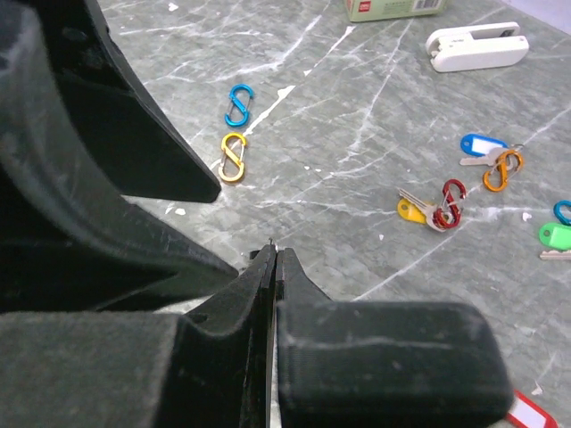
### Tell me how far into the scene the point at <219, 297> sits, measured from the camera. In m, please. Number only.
0.091

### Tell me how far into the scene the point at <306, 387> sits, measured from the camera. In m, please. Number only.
0.029

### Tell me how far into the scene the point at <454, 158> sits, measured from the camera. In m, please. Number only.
0.344

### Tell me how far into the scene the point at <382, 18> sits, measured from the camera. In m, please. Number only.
0.408

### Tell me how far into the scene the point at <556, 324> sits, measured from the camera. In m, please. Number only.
0.287

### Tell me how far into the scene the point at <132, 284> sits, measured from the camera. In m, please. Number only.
0.105

